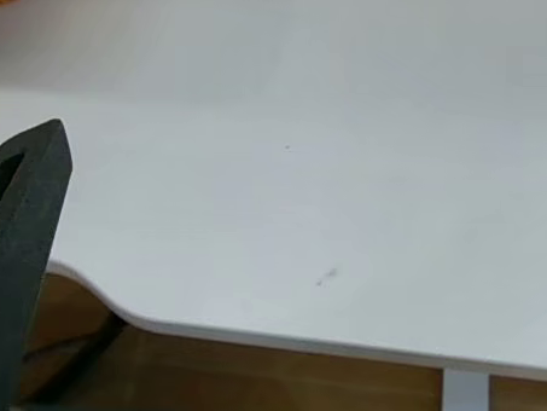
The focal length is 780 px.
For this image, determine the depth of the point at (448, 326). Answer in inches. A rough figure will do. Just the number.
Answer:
15
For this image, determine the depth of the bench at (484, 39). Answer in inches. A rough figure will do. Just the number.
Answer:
18
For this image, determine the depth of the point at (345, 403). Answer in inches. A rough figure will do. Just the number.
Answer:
36
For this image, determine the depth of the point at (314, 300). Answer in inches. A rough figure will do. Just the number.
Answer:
15
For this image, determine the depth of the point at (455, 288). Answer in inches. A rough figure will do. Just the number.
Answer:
15
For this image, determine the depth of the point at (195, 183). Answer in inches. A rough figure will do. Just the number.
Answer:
16
